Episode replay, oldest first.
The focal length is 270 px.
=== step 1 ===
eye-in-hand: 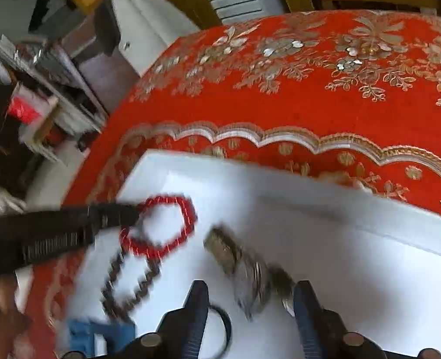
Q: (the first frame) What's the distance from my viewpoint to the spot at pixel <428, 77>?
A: Around 0.180 m
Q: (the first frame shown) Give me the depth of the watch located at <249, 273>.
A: Around 0.146 m
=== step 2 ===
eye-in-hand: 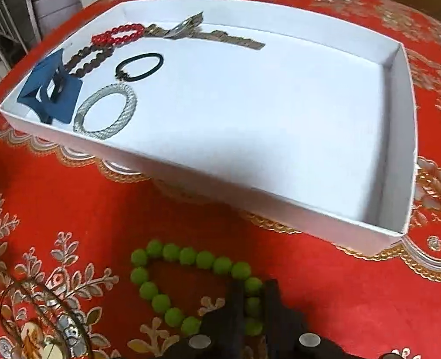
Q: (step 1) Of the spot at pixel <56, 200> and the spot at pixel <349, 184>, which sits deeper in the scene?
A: The spot at pixel <56, 200>
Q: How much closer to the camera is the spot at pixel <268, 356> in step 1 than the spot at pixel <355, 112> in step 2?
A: 0.048 m
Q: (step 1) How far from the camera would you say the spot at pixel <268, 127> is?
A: Around 0.229 m
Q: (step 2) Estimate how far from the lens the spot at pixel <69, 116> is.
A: Around 0.200 m
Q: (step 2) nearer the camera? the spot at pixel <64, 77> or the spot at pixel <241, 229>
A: The spot at pixel <241, 229>
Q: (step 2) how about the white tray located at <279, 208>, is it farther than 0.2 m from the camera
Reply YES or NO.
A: NO
